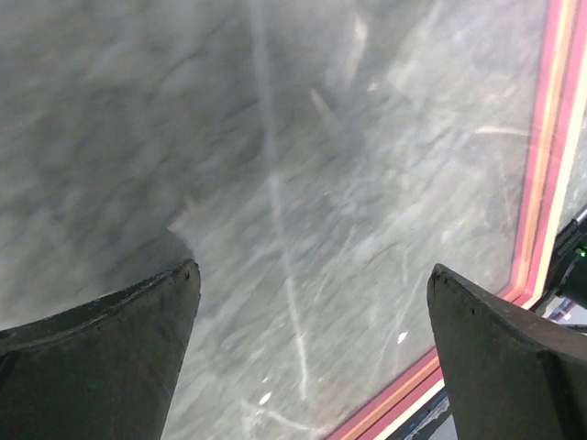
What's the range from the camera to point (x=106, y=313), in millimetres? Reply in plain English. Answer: The z-distance from the camera to point (x=106, y=313) is 96 millimetres.
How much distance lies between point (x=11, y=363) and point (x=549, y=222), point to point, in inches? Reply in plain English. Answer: The estimated distance from point (x=549, y=222) to point (x=11, y=363) is 12.6 inches.
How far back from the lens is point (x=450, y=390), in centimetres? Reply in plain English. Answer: The estimated depth of point (x=450, y=390) from the camera is 11.7 centimetres.
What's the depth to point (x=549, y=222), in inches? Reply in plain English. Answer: Point (x=549, y=222) lies at roughly 11.0 inches from the camera.
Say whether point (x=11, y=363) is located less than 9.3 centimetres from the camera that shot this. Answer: Yep.
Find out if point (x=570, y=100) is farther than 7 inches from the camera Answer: Yep.
